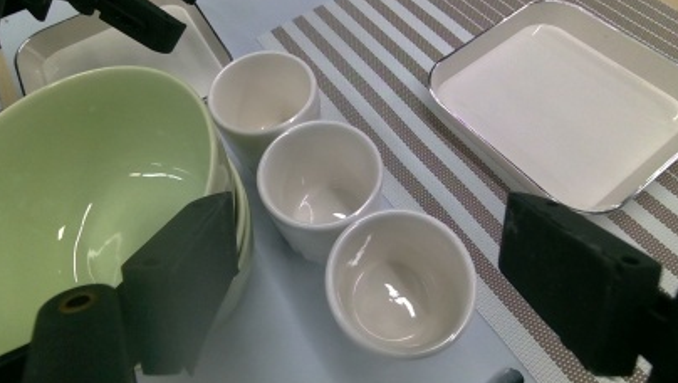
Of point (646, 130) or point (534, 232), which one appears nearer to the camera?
point (534, 232)

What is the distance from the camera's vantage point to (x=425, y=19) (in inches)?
12.51

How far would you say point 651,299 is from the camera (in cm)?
6.6

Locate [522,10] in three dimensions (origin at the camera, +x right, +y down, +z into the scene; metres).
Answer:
(0.148, -0.146, 0.292)

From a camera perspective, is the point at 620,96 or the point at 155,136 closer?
the point at 155,136

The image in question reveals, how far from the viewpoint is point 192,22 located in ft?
1.068

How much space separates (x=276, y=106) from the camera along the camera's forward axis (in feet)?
0.842

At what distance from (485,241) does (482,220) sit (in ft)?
0.044

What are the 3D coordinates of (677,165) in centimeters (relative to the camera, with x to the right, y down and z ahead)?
(22.4, -1.7, 24.2)

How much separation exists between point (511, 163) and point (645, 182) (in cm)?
7.7

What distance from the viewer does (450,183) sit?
24.6 cm

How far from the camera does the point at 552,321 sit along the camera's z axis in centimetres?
8.1

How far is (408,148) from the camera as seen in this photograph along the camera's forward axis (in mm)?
261

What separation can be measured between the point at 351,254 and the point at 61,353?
13.2 cm

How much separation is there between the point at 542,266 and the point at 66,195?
212 millimetres

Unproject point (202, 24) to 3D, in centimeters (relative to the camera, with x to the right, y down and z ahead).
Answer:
(-11.9, -14.5, 31.1)

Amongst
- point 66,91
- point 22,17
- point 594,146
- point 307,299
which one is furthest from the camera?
point 22,17

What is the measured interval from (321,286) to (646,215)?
207 mm

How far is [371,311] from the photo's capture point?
20.9 centimetres

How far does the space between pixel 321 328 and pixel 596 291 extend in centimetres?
16.5

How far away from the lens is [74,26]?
0.315m

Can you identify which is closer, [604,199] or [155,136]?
[155,136]

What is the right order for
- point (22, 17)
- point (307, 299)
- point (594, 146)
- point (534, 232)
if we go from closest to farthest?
point (534, 232)
point (307, 299)
point (594, 146)
point (22, 17)
